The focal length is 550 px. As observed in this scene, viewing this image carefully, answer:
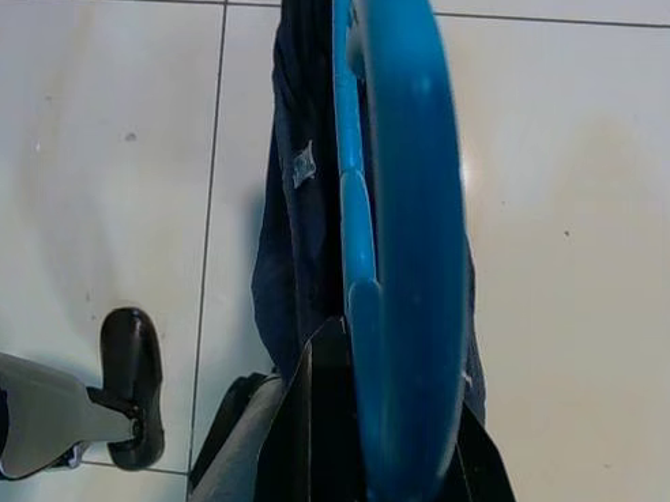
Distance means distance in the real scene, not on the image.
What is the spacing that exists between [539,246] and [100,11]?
0.60m

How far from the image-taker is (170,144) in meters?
0.65

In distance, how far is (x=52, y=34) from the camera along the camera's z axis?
654mm

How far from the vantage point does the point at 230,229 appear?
0.65 meters

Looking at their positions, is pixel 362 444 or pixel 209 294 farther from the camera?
pixel 209 294

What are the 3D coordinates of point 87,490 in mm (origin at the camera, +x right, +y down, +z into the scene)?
(-306, 296, 655)

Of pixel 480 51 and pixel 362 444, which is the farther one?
pixel 480 51

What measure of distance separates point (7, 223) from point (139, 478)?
35.3 centimetres

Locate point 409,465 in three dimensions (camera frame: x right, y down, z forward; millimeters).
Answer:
(8, 24, 61)

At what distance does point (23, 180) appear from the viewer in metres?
0.66

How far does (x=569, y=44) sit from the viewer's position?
64.2 centimetres

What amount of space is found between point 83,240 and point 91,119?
14.8 cm

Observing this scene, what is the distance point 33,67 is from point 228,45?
241 mm

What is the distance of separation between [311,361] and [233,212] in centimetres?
57.7

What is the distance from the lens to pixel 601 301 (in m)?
0.64

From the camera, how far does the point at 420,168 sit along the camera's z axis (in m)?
0.06

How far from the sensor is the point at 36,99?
0.65 metres

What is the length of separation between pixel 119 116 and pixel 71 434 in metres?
0.37

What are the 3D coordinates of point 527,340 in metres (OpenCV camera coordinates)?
(0.226, 0.105, 0.646)

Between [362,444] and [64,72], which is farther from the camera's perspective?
[64,72]

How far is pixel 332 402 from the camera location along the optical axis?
74 millimetres
